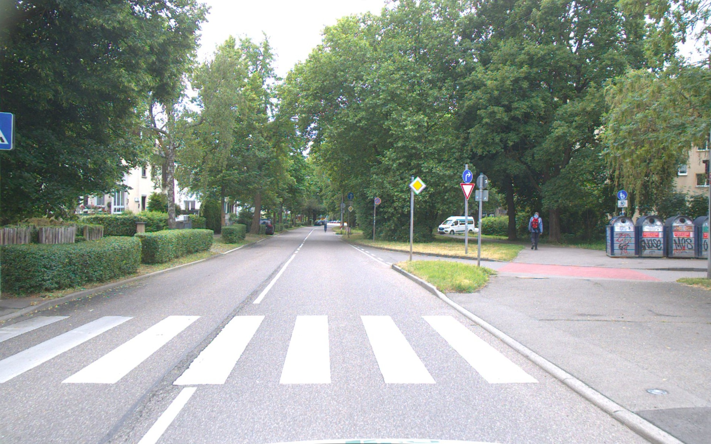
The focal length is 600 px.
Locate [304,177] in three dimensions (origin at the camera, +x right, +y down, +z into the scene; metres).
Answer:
(-7.12, -4.92, 75.59)

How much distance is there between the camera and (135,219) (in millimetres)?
35134

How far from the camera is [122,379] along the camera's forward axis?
18.8 feet

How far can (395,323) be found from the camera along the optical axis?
9.11 m

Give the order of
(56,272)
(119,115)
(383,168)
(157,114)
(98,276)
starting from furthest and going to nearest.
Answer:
(383,168) → (157,114) → (119,115) → (98,276) → (56,272)

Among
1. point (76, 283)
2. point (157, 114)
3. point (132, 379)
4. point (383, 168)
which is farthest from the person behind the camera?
point (383, 168)

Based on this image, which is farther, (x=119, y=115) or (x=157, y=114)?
(x=157, y=114)

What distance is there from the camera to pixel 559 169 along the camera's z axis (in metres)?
40.2

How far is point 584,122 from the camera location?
31.8 metres

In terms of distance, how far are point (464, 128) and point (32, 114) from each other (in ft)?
97.8

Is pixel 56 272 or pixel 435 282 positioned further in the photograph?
pixel 435 282

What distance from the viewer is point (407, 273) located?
55.3 ft

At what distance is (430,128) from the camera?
152ft

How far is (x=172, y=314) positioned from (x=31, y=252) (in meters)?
3.06

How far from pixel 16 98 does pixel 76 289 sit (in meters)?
4.10

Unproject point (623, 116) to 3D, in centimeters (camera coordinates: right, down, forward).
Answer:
(654, -242, 1494)

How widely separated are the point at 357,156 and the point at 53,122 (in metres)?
38.0

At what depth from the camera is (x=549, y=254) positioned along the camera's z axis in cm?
2713

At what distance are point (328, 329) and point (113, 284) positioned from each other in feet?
23.3

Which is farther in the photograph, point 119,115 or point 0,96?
point 119,115

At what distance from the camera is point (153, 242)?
18.6 meters

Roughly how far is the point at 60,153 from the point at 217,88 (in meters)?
16.2

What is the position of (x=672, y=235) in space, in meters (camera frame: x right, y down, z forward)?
(12.72, 0.68, 24.45)
